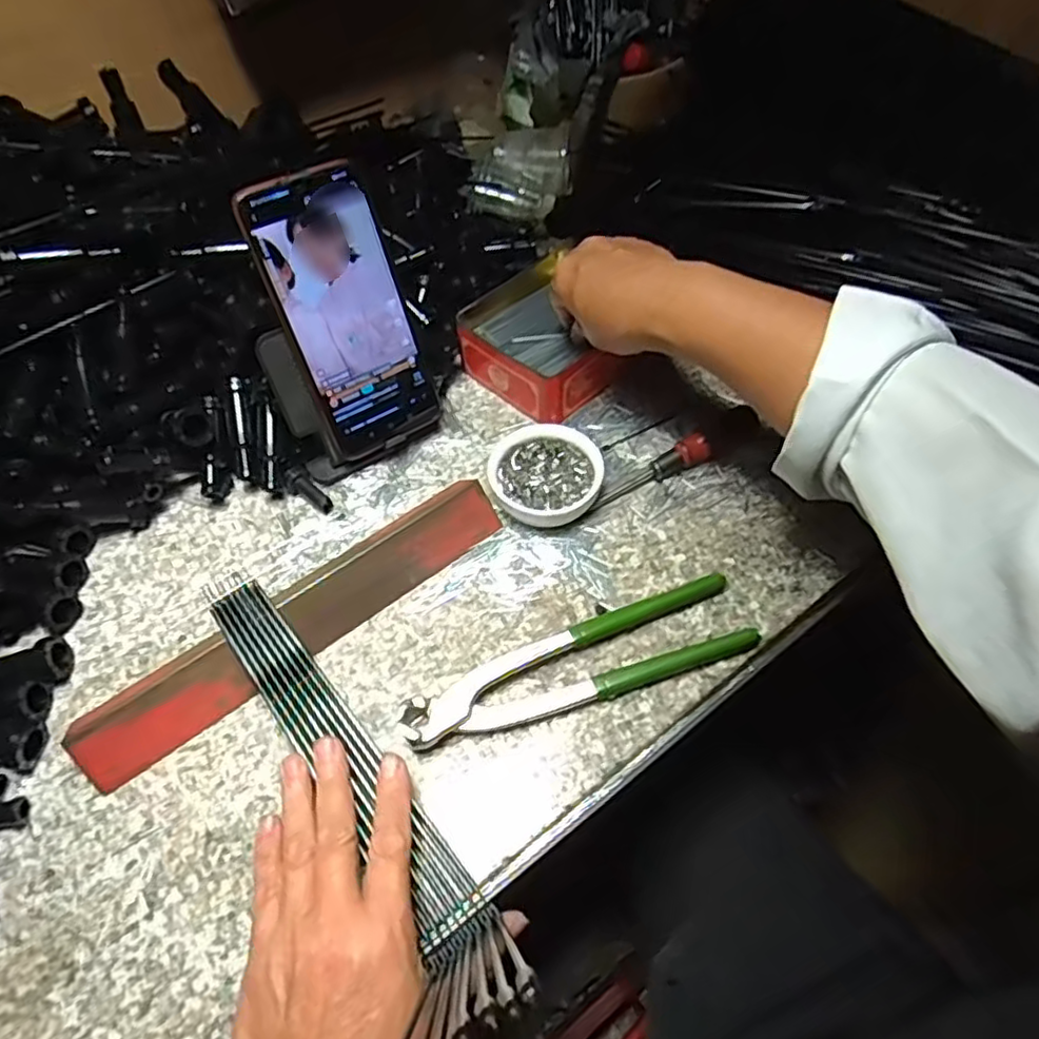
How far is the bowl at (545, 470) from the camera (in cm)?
44.8
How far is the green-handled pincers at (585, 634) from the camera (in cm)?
38.1
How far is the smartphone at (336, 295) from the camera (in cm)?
42.6
